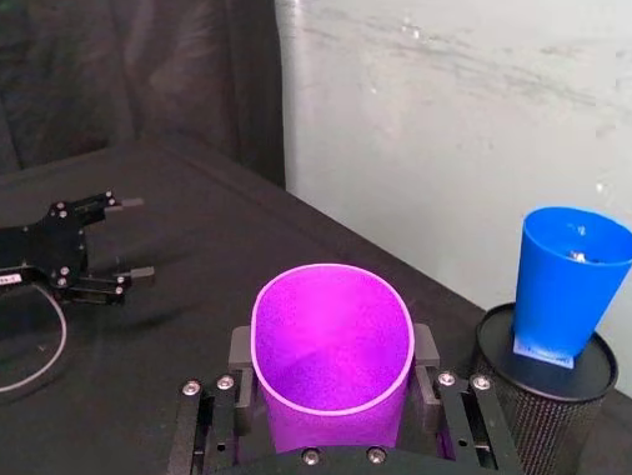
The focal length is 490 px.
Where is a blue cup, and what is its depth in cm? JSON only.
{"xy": [561, 293], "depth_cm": 28.3}
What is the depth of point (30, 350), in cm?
44.5
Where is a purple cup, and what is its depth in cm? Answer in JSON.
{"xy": [334, 339], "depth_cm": 17.2}
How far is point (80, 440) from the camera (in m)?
0.37
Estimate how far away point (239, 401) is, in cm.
13.6
